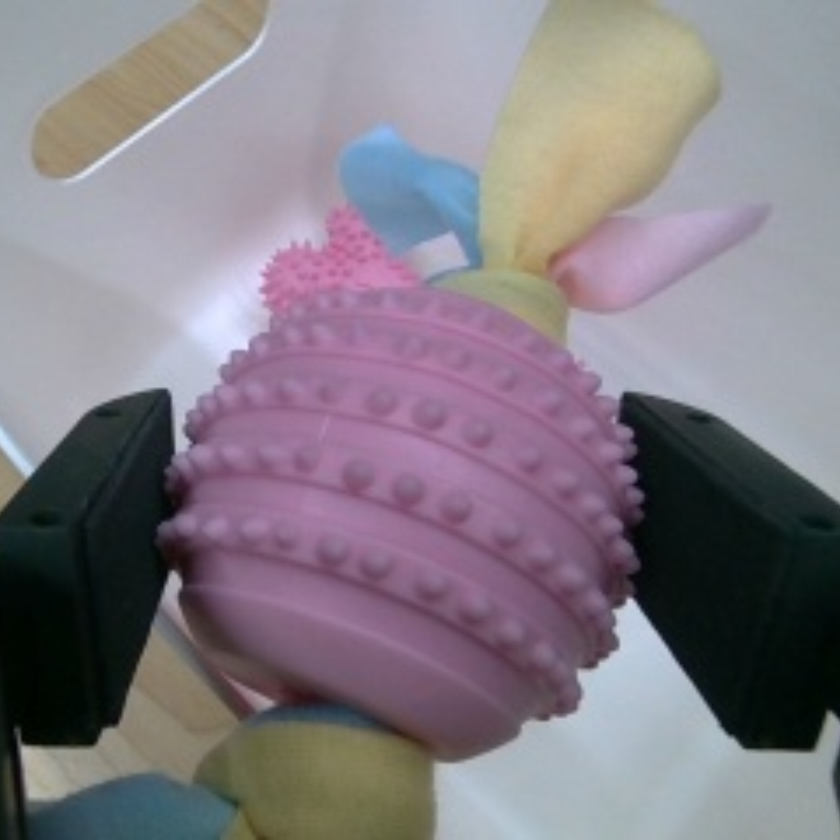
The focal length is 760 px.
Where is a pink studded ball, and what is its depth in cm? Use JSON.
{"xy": [400, 481], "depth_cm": 7.2}
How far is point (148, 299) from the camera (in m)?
0.267
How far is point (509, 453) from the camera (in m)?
0.076
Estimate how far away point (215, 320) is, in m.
0.285
